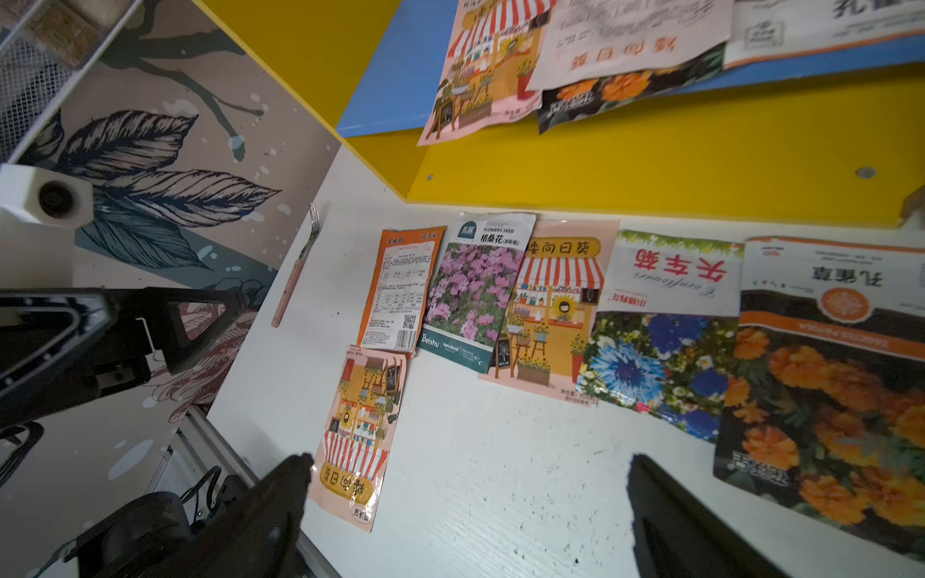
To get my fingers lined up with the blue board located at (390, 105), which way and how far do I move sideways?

left 8.0 centimeters

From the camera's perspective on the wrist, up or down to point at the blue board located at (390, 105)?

up

